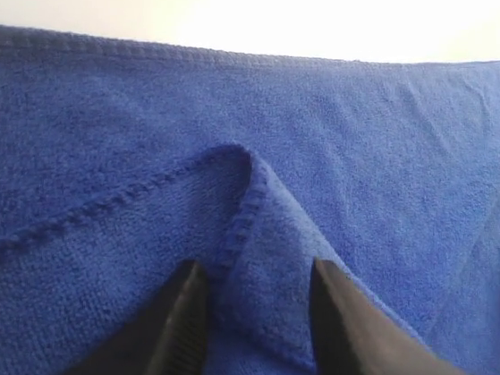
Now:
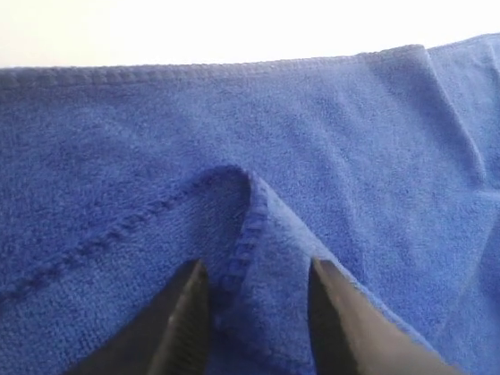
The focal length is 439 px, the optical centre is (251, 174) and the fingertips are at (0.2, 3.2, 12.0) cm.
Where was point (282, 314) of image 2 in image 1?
[276, 293]
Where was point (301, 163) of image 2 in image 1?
[299, 155]
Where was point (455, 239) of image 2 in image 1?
[447, 239]
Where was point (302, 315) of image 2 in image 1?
[296, 297]
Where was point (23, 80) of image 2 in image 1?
[36, 42]
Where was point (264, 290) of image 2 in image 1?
[259, 267]
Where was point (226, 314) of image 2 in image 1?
[222, 290]
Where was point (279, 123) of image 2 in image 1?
[279, 114]
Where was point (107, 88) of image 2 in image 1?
[117, 60]
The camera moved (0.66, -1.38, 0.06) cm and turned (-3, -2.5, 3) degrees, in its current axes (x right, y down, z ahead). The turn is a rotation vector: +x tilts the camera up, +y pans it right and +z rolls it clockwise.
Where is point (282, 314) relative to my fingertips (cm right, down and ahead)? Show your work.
In image 1: (276, 293)
Lens distortion: small
Without the rotation = (276, 293) rotated by (3, 2.5, -3) degrees = (300, 267)
Disparity in y = 267 - 314 = -47 px
Pixels from centre = 267 - 174 = 93 px
Depth = (focal length * move down - pixels from centre * move ahead) / disparity = (439 * (-1.38) - 93 * 0.06) / (-47) = (-605.82 - 5.58) / (-47) = -611.4 / (-47) = 13.0 cm
Right of the camera = (x - centre x) * depth / focal length = (282 - 251) * 13.0 / 439 = 0.9 cm
Down from the camera = (y - centre y) * depth / focal length = (314 - 174) * 13.0 / 439 = 4.1 cm
From the fingertips = (right, down, depth) - fingertips = (0.9, 4.1, 13.0) - (0.2, 3.2, 12.0) = (0.7, 0.9, 1.0) cm
Would closing now pinch that exact spot? maybe
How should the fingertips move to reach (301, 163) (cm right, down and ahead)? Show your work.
In image 1: (299, 155)
Lens distortion: small
Without the rotation = (299, 155) rotated by (3, 2.5, -3) degrees = (317, 129)
Disparity in y = 129 - 163 = -34 px
Pixels from centre = 129 - 174 = -45 px
Depth = (focal length * move down - pixels from centre * move ahead) / disparity = (439 * (-1.38) - (-45) * 0.06) / (-34) = (-605.82 - (-2.7)) / (-34) = -603.12 / (-34) = 17.7 cm
Right of the camera = (x - centre x) * depth / focal length = (301 - 251) * 17.7 / 439 = 2.0 cm
Down from the camera = (y - centre y) * depth / focal length = (163 - 174) * 17.7 / 439 = -0.4 cm
From the fingertips = (right, down, depth) - fingertips = (2.0, -0.4, 17.7) - (0.2, 3.2, 12.0) = (1.8, -3.6, 5.7) cm
Would closing now pinch that exact spot? no
